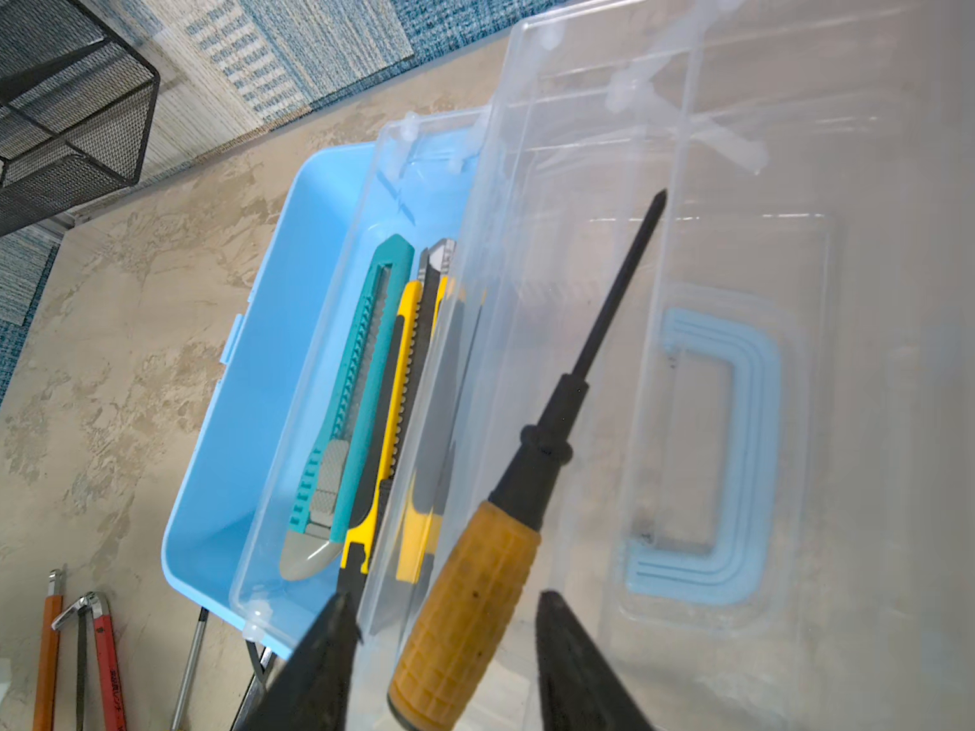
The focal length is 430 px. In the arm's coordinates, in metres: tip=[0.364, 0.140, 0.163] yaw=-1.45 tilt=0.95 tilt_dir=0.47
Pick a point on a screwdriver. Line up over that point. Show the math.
Screwdriver: at (466, 612)
Spot straight below the gripper: (471, 616)
Gap right in the picture ~ -0.002 m
Gap up in the picture ~ 0.001 m
Picture right, in the arm's axes = (cos(yaw), sin(yaw)) = (cos(-1.45), sin(-1.45)) = (0.121, -0.993)
Picture up, in the arm's axes = (-sin(yaw), cos(yaw)) = (0.993, 0.121)
Move = gap right * picture right + gap up * picture up = -0.002 * (0.121, -0.993) + 0.001 * (0.993, 0.121) = (0.001, 0.002) m
New position = tip + move = (0.364, 0.140) + (0.001, 0.002) = (0.365, 0.142) m
Length of the move = sqrt(0.001**2 + 0.002**2) = 0.002 m
Already lined up (within 0.02 m)? 0.002 < 0.02, so yes
